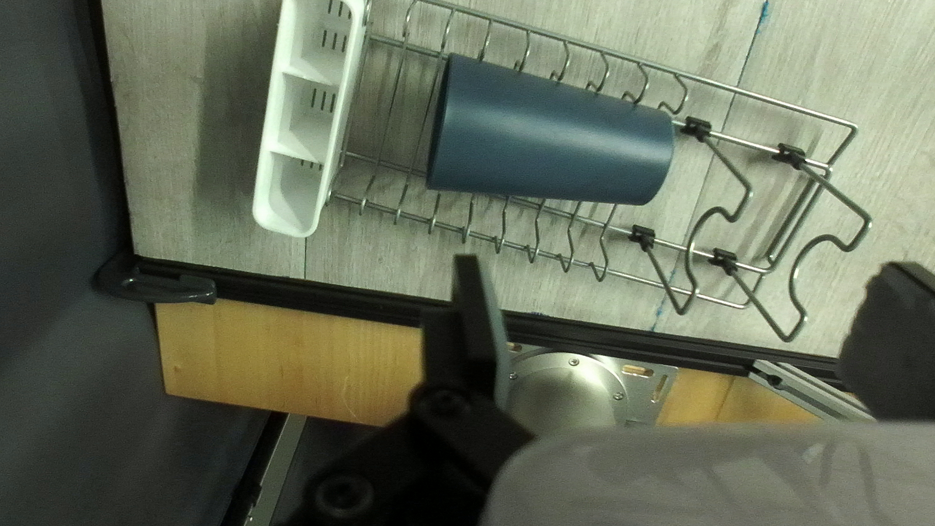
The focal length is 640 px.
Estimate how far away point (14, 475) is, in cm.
44.5
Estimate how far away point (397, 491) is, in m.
0.097
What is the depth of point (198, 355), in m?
0.625
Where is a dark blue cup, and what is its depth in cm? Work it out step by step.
Location: (541, 139)
Opposite edges: (435, 120), (672, 155)
Size in the image = √((672 − 435)² + (155 − 120)²) = 240 px
Actual size ≈ 15.3 cm
Distance from the camera = focal length × actual size / size in the image = 640 × 15.3 / 240 = 40.8 cm
